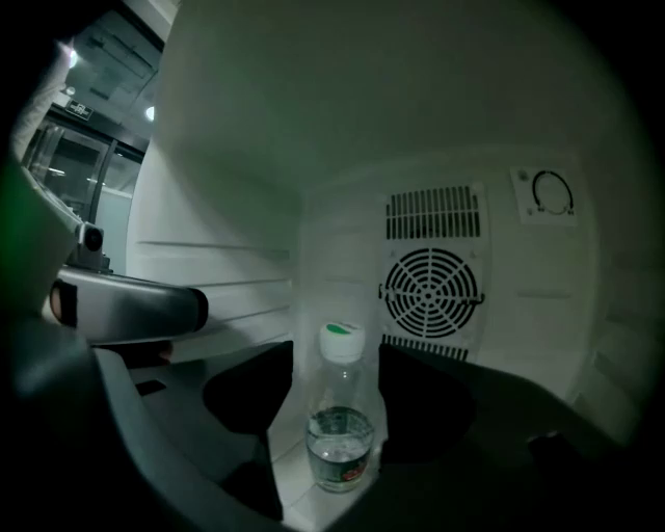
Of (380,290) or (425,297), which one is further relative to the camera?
(380,290)

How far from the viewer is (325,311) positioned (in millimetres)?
201

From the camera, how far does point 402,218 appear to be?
144 millimetres

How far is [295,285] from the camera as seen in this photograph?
225 millimetres

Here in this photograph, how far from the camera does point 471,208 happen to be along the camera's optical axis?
0.11 metres

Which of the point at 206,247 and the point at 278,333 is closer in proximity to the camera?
the point at 206,247

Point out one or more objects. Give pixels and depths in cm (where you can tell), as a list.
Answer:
- clear bottle (340, 437)
- round fan grille (430, 293): 12.3 cm
- grey bar (129, 309)

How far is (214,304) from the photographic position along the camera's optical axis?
13.8 centimetres

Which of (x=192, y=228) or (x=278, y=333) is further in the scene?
(x=278, y=333)

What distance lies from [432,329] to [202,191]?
25.8cm

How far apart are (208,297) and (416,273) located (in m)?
0.20

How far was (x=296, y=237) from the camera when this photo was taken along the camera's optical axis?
8.79 inches

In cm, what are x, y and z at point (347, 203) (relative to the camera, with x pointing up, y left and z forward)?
(7.7, -1.4, 18.1)

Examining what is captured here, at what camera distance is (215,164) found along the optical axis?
0.13 m

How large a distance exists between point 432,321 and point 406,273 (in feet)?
0.16

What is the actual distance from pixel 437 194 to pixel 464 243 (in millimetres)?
51

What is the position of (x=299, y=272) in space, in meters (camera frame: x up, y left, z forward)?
(-0.009, 0.053, 0.228)

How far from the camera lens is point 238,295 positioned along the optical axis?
160mm
